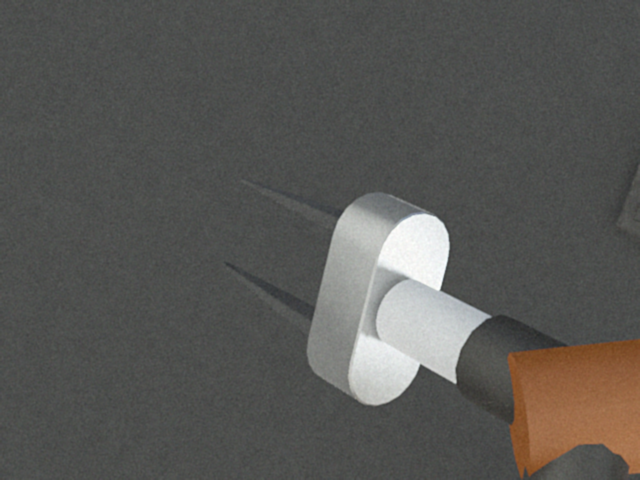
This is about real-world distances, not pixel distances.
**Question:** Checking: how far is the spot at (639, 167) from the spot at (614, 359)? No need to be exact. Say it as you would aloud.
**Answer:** Fifty centimetres.

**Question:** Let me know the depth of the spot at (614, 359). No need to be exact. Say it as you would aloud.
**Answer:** Sixty-six centimetres.

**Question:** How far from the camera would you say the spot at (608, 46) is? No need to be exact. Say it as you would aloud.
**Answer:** One hundred sixteen centimetres.

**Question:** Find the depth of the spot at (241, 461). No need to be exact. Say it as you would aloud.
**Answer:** One hundred eleven centimetres.

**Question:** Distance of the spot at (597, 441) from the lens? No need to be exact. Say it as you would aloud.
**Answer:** Sixty-five centimetres.

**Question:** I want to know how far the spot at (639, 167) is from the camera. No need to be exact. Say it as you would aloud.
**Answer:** One hundred fourteen centimetres.

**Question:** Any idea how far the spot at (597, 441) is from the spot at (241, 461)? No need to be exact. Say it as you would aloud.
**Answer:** Fifty-one centimetres.

